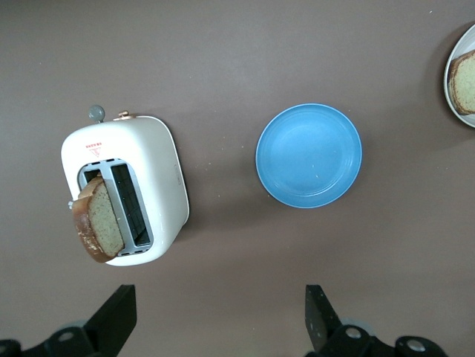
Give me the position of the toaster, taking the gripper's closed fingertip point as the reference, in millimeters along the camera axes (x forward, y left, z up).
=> (240, 143, 108)
